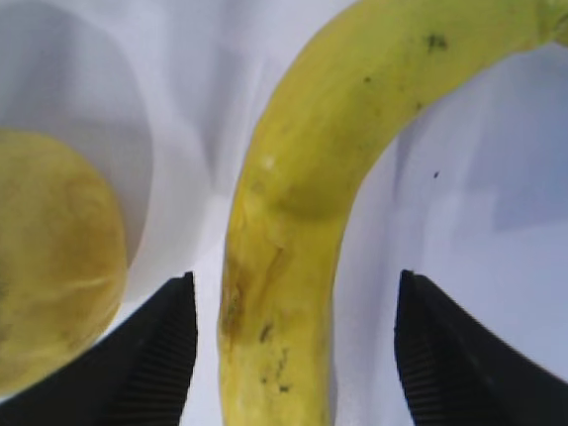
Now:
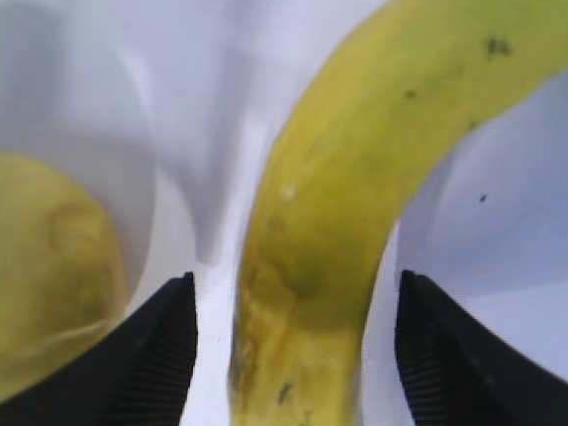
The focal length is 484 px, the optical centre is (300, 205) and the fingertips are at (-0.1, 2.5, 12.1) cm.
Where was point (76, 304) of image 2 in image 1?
[87, 258]
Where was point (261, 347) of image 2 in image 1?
[246, 293]
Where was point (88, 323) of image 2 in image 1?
[97, 276]
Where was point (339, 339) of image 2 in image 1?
[312, 286]
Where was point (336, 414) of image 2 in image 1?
[310, 351]
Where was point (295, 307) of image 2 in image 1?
[275, 259]
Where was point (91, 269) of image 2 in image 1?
[99, 230]
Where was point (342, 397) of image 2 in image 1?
[315, 337]
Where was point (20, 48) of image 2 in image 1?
[31, 42]
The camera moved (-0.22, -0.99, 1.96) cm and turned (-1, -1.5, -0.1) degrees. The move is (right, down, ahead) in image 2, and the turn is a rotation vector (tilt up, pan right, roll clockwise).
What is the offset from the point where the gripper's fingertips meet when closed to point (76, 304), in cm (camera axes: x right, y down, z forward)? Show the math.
Match in image 1: (87, 258)
Lens distortion: small
Corrected for the turn = (87, 258) rotated by (1, 1.5, 0.1) degrees = (102, 249)
Parallax in y = 249 − 304 = -55 px
Pixels from centre = 249 − 205 = 44 px
Depth = (focal length × move down − pixels from centre × move ahead) ÷ parallax = (484 × (-0.99) − 44 × 1.96) ÷ (-55) = (-479.16 − 86.24) ÷ (-55) = -565.4 ÷ (-55) = 10.3 cm
Right of the camera = (x − centre x) × depth ÷ focal length = (76 − 300) × 10.3 ÷ 484 = -4.8 cm
Down from the camera = (y − centre y) × depth ÷ focal length = (304 − 205) × 10.3 ÷ 484 = 2.1 cm
Offset = (right, down, depth) − fingertips = (-4.8, 2.1, 10.3) − (-0.1, 2.5, 12.1) = (-4.7, -0.4, -1.8) cm
Between the fingers? maybe
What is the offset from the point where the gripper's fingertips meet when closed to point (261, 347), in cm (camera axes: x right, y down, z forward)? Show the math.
Match in image 1: (246, 293)
Lens distortion: small
Corrected for the turn = (246, 293) rotated by (1, 1.5, 0.1) degrees = (259, 284)
Parallax in y = 284 − 347 = -63 px
Pixels from centre = 284 − 205 = 79 px
Depth = (focal length × move down − pixels from centre × move ahead) ÷ parallax = (484 × (-0.99) − 79 × 1.96) ÷ (-63) = (-479.16 − 154.84) ÷ (-63) = -634 ÷ (-63) = 10.1 cm
Right of the camera = (x − centre x) × depth ÷ focal length = (261 − 300) × 10.1 ÷ 484 = -0.8 cm
Down from the camera = (y − centre y) × depth ÷ focal length = (347 − 205) × 10.1 ÷ 484 = 3.0 cm
Offset = (right, down, depth) − fingertips = (-0.8, 3.0, 10.1) − (-0.1, 2.5, 12.1) = (-0.7, 0.5, -2.0) cm
Between the fingers? yes
